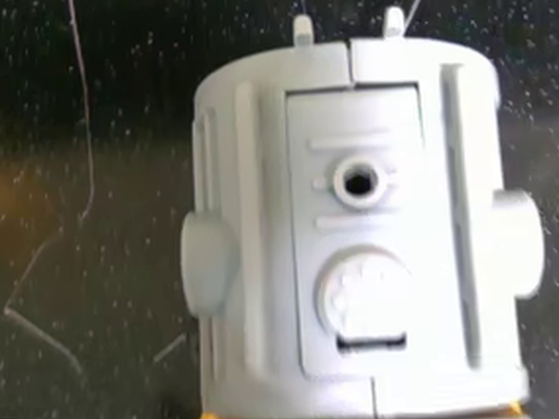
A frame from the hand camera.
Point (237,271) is 7.0 cm above the table.
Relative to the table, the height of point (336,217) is 7.2 cm.
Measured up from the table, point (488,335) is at 7.2 cm.
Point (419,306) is 7.2 cm above the table.
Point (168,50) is 0.0 cm above the table.
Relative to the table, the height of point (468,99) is 7.2 cm.
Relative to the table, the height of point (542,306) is 0.0 cm.
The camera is 14.8 cm above the table.
